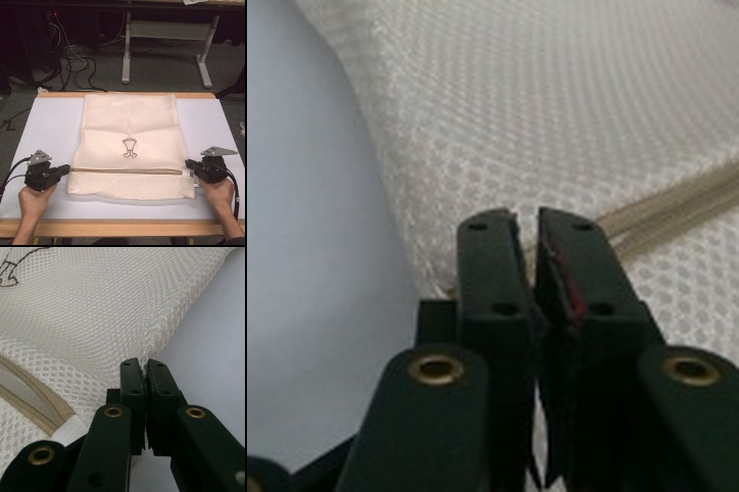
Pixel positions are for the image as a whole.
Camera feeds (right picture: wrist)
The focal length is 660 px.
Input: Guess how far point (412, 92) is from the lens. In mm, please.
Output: 183 mm
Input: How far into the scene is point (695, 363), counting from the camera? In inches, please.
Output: 3.0 in
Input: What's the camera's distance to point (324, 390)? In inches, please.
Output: 6.0 in
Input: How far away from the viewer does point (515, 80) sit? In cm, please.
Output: 20.5 cm
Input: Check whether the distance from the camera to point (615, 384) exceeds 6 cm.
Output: yes
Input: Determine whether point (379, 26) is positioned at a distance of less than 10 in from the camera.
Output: yes
